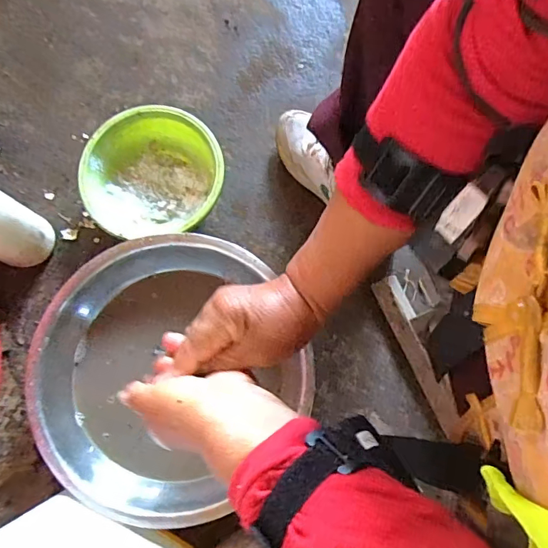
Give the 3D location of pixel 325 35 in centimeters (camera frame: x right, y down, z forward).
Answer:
(8.3, -38.4, 74.6)

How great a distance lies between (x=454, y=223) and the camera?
0.271 meters

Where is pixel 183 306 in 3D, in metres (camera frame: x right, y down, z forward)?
(-0.123, 0.044, 0.632)

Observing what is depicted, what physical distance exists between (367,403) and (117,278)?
0.375 m

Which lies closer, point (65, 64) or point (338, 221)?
point (338, 221)

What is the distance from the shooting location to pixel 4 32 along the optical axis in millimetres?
736

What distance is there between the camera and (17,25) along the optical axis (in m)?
0.738

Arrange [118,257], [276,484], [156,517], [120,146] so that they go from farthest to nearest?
[120,146], [118,257], [156,517], [276,484]

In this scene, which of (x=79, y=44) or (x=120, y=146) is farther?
(x=79, y=44)

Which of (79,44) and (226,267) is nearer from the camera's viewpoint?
(226,267)

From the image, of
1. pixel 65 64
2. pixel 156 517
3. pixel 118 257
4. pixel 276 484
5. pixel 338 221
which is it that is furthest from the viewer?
pixel 65 64

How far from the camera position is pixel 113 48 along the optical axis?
73.0cm

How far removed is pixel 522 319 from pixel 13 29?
86.3cm

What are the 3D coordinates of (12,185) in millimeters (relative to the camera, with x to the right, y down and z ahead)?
(-390, -132, 690)

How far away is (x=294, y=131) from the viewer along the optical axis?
2.147 feet

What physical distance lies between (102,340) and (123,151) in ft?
0.889

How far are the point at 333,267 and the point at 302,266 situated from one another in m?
0.024

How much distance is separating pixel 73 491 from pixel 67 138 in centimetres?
49.6

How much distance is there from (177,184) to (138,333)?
226mm

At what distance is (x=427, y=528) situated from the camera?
23.3 centimetres

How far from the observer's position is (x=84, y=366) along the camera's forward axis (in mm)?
611

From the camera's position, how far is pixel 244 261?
58.9 centimetres

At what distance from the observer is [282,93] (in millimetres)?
724
